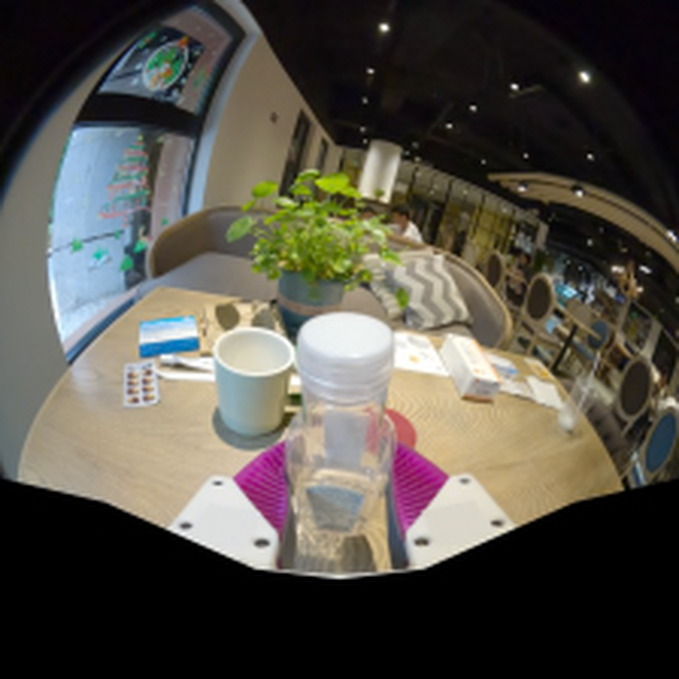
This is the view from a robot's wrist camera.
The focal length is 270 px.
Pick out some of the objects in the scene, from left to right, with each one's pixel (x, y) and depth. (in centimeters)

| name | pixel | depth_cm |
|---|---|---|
| pill blister pack | [140, 380] | 28.7 |
| blue box | [180, 334] | 35.8 |
| gray sofa | [195, 253] | 123.3 |
| sunglasses | [228, 316] | 42.1 |
| white cup | [253, 368] | 30.4 |
| green potted plant | [316, 240] | 41.1 |
| patterned cushion | [380, 286] | 134.5 |
| red coaster | [401, 425] | 34.6 |
| patterned cushion | [434, 301] | 124.2 |
| white box | [474, 377] | 41.4 |
| round back chair | [495, 265] | 256.9 |
| round back chair | [541, 301] | 198.8 |

